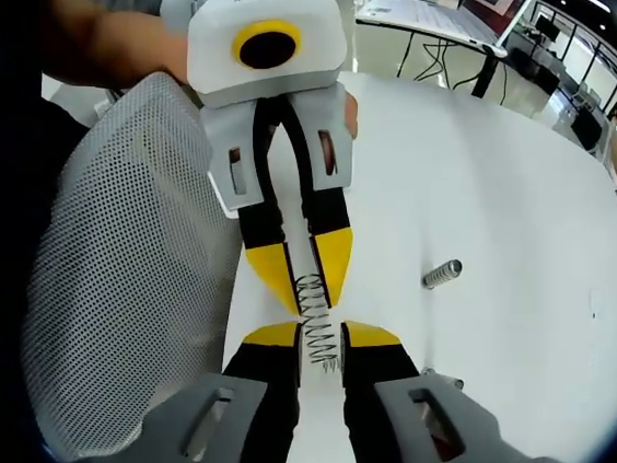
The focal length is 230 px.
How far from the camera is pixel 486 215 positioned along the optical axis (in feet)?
0.754

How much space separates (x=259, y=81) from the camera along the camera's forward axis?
8.6 cm

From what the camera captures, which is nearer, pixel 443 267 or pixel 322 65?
pixel 322 65

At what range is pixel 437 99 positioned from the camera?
13.15 inches

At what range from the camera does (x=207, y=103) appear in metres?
0.097

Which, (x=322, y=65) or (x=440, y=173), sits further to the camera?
(x=440, y=173)

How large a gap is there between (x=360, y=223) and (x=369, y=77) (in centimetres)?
32.2

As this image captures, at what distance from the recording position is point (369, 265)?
8.52 inches

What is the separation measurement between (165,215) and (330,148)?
0.486ft

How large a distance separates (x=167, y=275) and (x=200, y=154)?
0.380 feet

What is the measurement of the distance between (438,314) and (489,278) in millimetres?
82

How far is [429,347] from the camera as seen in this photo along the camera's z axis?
17.7 centimetres

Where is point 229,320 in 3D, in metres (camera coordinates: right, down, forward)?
(-0.076, 0.085, 0.201)

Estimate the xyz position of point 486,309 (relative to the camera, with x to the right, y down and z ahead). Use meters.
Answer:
(0.189, 0.086, 0.183)

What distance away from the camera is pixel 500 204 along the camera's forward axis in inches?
9.25

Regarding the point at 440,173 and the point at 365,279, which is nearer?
the point at 365,279

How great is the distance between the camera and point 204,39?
5.7cm
